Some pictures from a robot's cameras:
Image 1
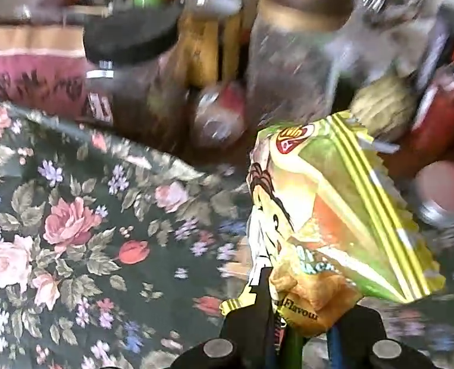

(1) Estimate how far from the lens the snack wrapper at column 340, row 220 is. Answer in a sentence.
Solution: The snack wrapper at column 340, row 220 lies at roughly 7.8 cm from the camera.
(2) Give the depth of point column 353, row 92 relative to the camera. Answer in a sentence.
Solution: Along the camera's viewing axis, point column 353, row 92 is 45.6 cm out.
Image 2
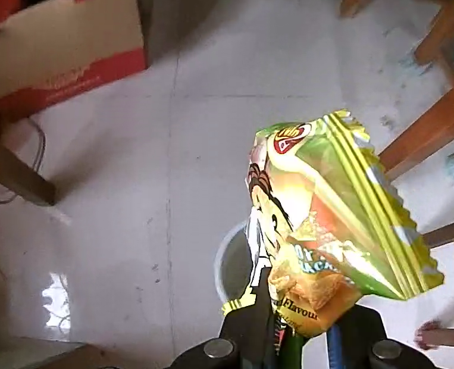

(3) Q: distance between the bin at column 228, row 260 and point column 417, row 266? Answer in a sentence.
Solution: A straight line from the bin at column 228, row 260 to point column 417, row 266 would be 49.4 cm long.
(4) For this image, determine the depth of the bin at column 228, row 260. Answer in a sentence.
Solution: As far as I can tell, the bin at column 228, row 260 is 55.0 cm from the camera.
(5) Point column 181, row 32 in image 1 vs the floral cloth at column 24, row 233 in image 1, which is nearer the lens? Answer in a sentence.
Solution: Of point column 181, row 32 in image 1 and the floral cloth at column 24, row 233 in image 1, the camera is closer to the floral cloth at column 24, row 233 in image 1.
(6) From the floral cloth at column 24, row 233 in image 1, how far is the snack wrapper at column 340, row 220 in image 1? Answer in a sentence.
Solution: distance from the floral cloth at column 24, row 233 in image 1 to the snack wrapper at column 340, row 220 in image 1 is roughly 35.0 cm
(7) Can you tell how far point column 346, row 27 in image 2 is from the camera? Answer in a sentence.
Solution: In camera coordinates, point column 346, row 27 in image 2 has a depth of 89.0 cm.
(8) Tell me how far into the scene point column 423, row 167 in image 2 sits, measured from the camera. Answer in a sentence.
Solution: Seen from the camera, point column 423, row 167 in image 2 lies at a depth of 77.4 cm.
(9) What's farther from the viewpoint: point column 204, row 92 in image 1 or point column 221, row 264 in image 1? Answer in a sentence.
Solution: Of point column 204, row 92 in image 1 and point column 221, row 264 in image 1, the one with the larger depth is point column 204, row 92 in image 1.
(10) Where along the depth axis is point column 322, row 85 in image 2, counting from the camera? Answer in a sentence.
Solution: Along the camera's viewing axis, point column 322, row 85 in image 2 is 82.6 cm out.
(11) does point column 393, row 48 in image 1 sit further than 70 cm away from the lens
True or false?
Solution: False.
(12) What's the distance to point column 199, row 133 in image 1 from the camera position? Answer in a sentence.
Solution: Seen from the camera, point column 199, row 133 in image 1 lies at a depth of 39.1 cm.
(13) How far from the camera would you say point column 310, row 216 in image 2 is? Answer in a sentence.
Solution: Point column 310, row 216 in image 2 lies at roughly 8.2 cm from the camera.
